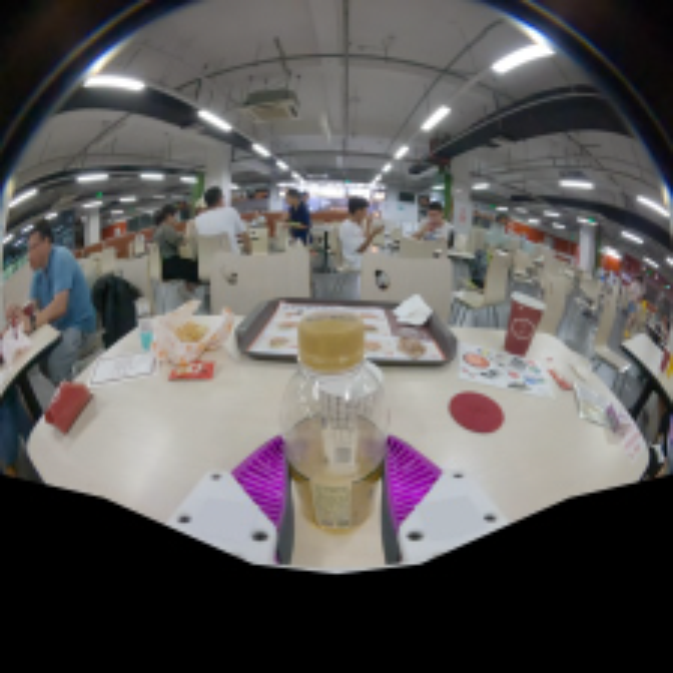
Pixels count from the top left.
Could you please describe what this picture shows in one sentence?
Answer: A wrist or gripper camera looks across a pale table with a tray, food packaging and a drink bottle in a busy dining hall where people sit and stand in the background.
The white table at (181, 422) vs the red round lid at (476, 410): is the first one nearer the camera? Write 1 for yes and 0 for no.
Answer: 1
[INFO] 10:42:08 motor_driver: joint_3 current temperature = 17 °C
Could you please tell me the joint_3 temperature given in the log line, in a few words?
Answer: 17 °C
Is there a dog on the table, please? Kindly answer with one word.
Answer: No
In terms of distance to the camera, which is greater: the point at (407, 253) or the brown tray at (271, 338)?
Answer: point at (407, 253)
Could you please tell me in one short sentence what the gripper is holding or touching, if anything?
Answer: The gripper has a clear plastic bottle with a yellowish cap between its fingers.
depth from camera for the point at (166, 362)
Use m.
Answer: 0.39
